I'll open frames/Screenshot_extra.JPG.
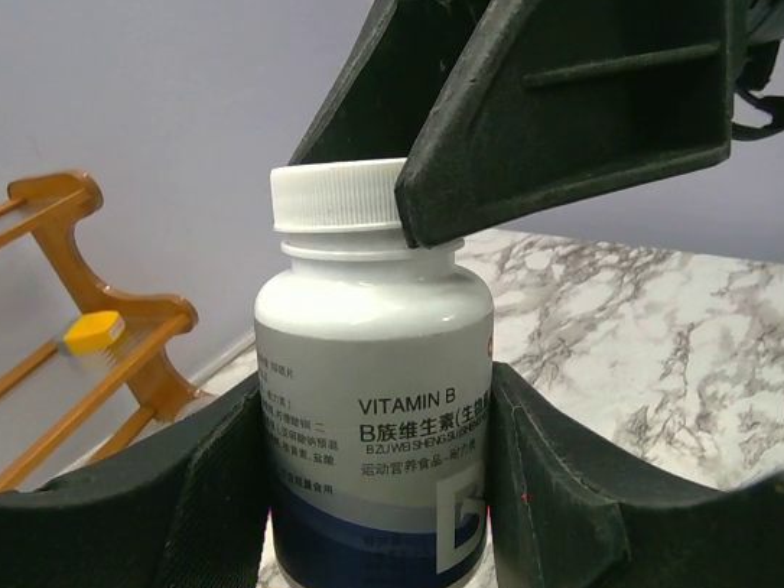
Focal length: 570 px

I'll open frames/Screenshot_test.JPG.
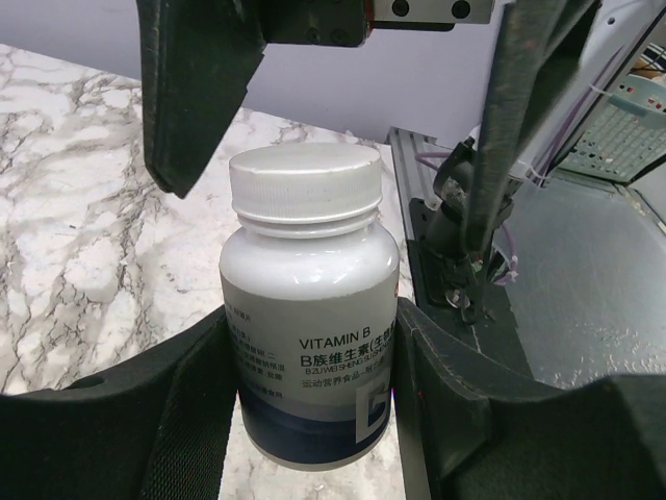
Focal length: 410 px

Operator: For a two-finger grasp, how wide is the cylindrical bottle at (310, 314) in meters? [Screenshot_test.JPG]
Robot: About 0.045 m.
